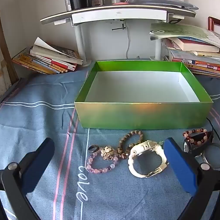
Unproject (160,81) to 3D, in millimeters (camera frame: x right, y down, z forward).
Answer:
(163, -92, 404)

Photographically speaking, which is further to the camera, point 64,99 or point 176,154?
point 64,99

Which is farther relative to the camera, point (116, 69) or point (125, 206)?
point (116, 69)

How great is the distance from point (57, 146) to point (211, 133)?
315 mm

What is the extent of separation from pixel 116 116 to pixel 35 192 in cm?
21.0

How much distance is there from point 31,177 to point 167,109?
0.227m

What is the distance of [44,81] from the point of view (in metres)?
0.479

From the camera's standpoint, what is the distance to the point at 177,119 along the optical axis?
9.47 inches

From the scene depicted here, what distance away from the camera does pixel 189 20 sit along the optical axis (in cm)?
46.5

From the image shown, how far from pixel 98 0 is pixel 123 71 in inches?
10.36

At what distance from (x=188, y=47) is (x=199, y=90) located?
16.6 centimetres

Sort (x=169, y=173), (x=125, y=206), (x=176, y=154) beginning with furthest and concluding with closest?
(x=169, y=173)
(x=125, y=206)
(x=176, y=154)

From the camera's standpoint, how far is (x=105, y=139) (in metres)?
0.263

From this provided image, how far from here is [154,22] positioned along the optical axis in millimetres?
463

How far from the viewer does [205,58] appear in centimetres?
35.1

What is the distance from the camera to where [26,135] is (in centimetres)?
27.7

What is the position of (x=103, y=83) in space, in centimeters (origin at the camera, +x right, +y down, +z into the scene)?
(-2.2, -8.4, 41.7)

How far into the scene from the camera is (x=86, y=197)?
0.174 m

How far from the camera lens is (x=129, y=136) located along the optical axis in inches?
10.26

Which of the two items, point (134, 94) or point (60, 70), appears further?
point (60, 70)

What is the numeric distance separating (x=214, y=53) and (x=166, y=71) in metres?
0.208

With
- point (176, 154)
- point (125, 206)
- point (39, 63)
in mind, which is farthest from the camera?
point (39, 63)

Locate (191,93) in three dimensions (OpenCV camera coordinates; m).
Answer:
(0.217, -0.039, 0.304)
